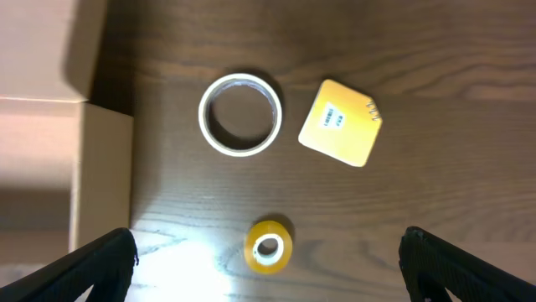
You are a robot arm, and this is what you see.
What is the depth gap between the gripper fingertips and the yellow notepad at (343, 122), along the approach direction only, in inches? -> Approximately 8.8 in.
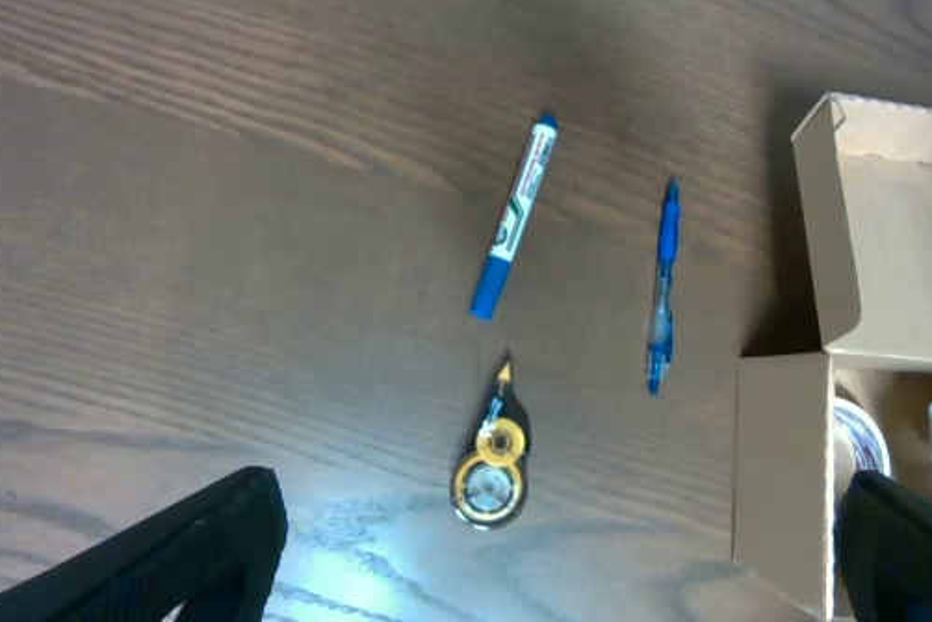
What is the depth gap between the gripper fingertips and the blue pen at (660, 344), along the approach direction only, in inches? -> Approximately 10.7 in.
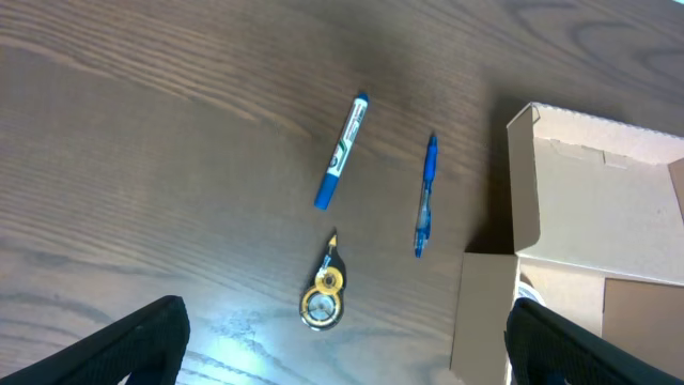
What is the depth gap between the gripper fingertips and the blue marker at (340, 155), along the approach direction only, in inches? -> Approximately 11.5 in.
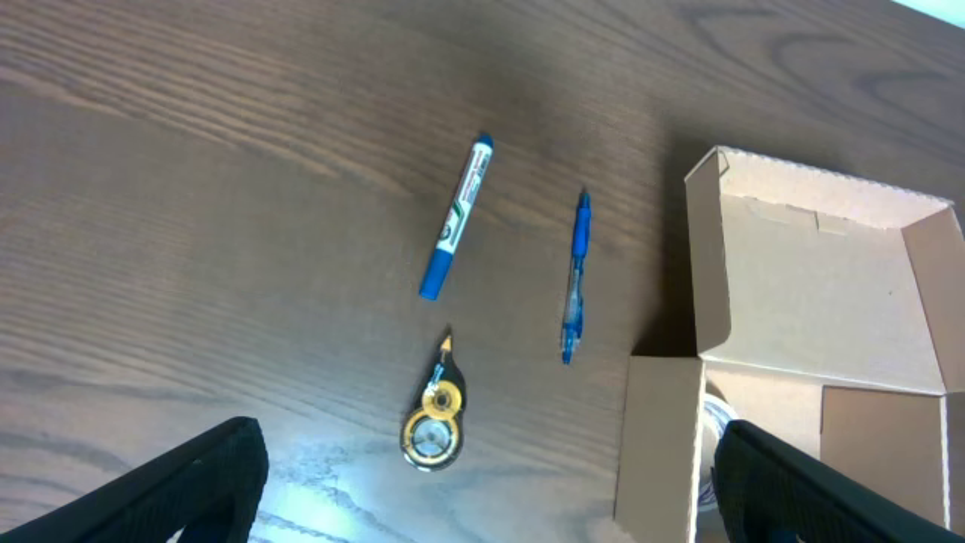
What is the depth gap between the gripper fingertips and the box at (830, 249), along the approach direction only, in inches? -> Approximately 9.9 in.
